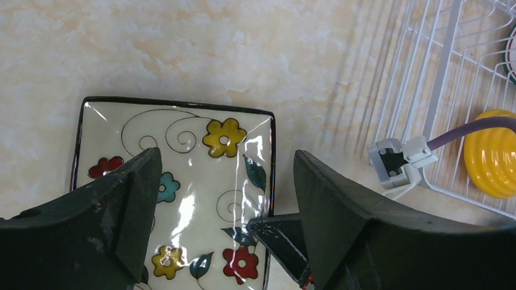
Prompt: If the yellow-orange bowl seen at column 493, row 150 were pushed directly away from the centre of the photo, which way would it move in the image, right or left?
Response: Right

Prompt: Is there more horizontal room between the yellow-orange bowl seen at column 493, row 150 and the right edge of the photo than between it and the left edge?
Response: No

